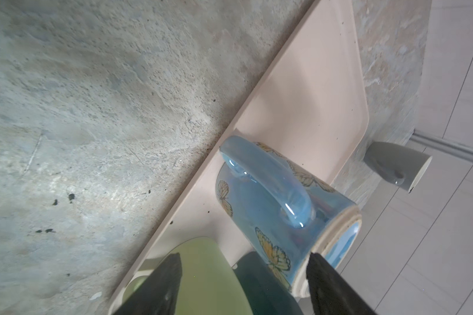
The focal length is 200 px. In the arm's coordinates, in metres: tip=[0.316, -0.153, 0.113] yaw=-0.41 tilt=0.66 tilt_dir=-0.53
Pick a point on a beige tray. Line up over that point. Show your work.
Beige tray: pixel (304, 110)
Spot straight below the gripper: (166, 161)
Offset right in the picture: about 0.172 m
Offset up in the picture: about 0.006 m
Picture right, in the arm's axes = (cos(yaw), sin(yaw)) = (cos(-0.41), sin(-0.41)) = (0.917, -0.399)
Picture up, in the arm's axes = (-sin(yaw), cos(yaw)) = (0.399, 0.917)
Move = offset right * picture right + offset up * picture up = 0.172 * (0.917, -0.399) + 0.006 * (0.399, 0.917) = (0.160, -0.063) m
Target = tip + move = (0.316, -0.153) + (0.160, -0.063) = (0.476, -0.216) m
Length of the move = sqrt(0.160^2 + (-0.063)^2) = 0.172 m
Lined up before the move (within 0.02 m)? 0.172 >= 0.02, so no
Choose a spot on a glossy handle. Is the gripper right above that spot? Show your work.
Glossy handle: pixel (247, 159)
Spot straight below the gripper: (166, 161)
Offset right in the picture: about 0.038 m
Offset up in the picture: about 0.018 m
Picture right, in the arm's axes = (cos(yaw), sin(yaw)) = (cos(-0.41), sin(-0.41)) = (0.917, -0.399)
Picture up, in the arm's axes = (-sin(yaw), cos(yaw)) = (0.399, 0.917)
Move = offset right * picture right + offset up * picture up = 0.038 * (0.917, -0.399) + 0.018 * (0.399, 0.917) = (0.042, 0.001) m
Target = tip + move = (0.316, -0.153) + (0.042, 0.001) = (0.358, -0.152) m
Length of the move = sqrt(0.042^2 + 0.001^2) = 0.042 m
Lined up (within 0.02 m)? 0.042 >= 0.02, so no
